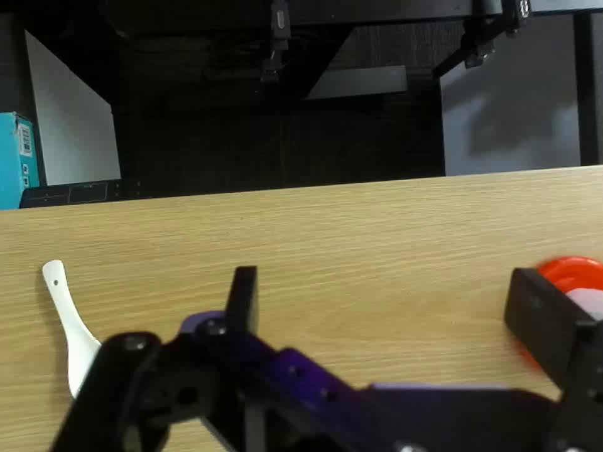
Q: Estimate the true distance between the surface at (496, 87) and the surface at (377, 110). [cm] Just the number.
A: 35.4
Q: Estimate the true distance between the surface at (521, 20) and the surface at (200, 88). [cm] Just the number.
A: 88.7
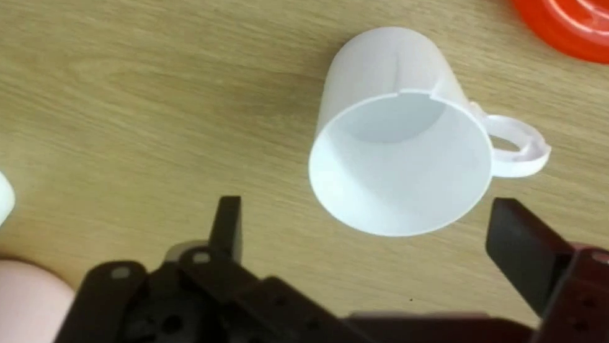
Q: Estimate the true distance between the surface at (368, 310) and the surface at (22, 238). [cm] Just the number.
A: 29.2
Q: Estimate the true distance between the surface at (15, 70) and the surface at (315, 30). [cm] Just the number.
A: 18.7
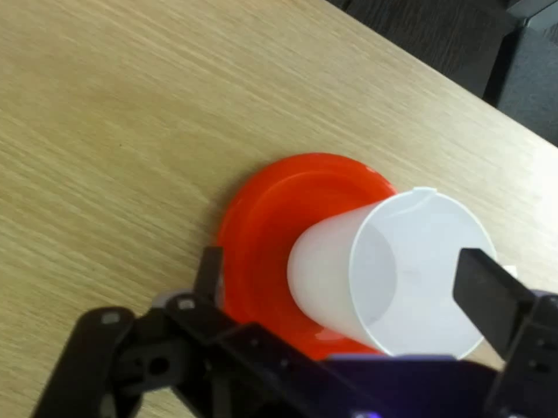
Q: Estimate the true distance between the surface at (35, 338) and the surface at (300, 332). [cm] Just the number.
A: 13.9
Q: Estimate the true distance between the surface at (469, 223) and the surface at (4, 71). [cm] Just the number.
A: 24.5
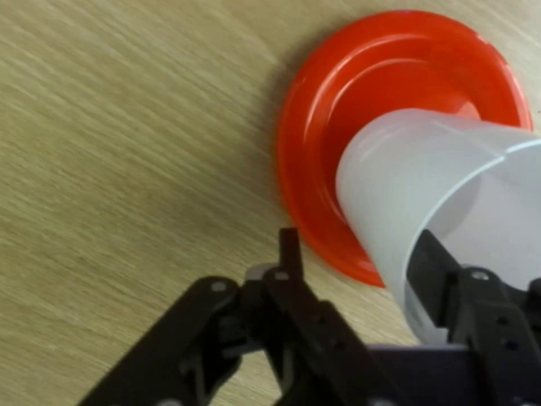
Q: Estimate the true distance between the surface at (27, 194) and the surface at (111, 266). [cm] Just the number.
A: 4.6
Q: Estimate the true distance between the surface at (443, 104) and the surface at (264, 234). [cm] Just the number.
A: 11.3
